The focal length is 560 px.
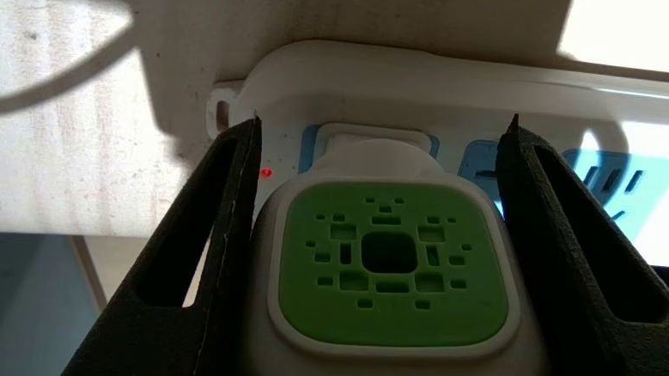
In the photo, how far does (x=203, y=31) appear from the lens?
0.504 feet

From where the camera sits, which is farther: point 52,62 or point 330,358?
point 52,62

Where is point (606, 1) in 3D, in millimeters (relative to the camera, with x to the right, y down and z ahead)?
(74, -51, 149)

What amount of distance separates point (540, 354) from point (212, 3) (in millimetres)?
119

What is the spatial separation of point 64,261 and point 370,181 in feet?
3.474

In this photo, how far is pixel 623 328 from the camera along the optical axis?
68 millimetres

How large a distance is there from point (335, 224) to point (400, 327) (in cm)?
2.0

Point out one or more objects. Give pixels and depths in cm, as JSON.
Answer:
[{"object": "power strip", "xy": [641, 120], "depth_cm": 14.6}]

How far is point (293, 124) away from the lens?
134 millimetres

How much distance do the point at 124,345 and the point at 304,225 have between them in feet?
0.102

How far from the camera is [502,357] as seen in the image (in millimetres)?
73

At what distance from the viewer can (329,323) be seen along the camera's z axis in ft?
0.242

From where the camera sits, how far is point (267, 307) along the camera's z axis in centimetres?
7.6

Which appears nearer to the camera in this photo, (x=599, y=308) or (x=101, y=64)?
(x=599, y=308)

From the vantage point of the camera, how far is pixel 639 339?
2.62 inches

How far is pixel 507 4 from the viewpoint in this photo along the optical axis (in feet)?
0.490

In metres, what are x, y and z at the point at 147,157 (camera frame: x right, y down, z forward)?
(-0.062, -0.010, 0.185)
